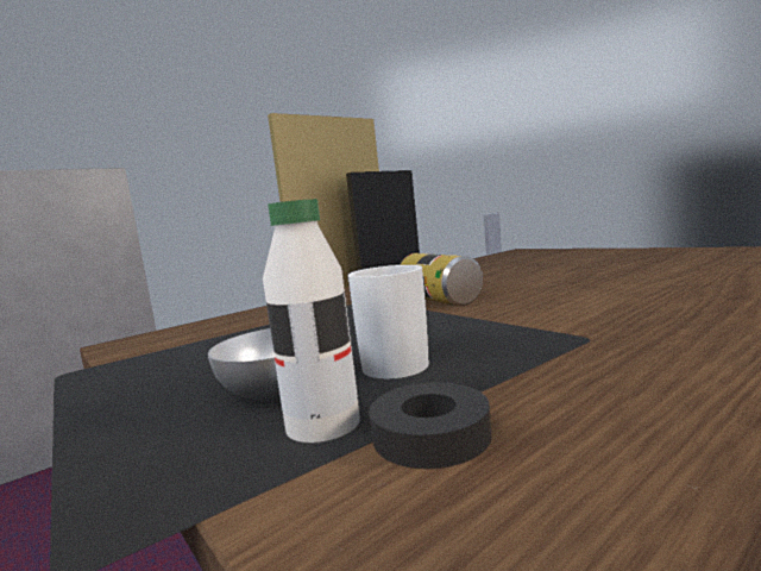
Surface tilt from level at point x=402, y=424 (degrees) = 0
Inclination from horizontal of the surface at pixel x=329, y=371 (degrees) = 90
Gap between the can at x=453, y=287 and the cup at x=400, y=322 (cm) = 17.1
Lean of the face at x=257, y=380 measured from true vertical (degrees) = 17
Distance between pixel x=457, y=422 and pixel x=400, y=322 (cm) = 12.7
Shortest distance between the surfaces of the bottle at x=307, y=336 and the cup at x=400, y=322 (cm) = 5.4
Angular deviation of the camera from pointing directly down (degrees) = 81
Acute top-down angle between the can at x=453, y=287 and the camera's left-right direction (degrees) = 62
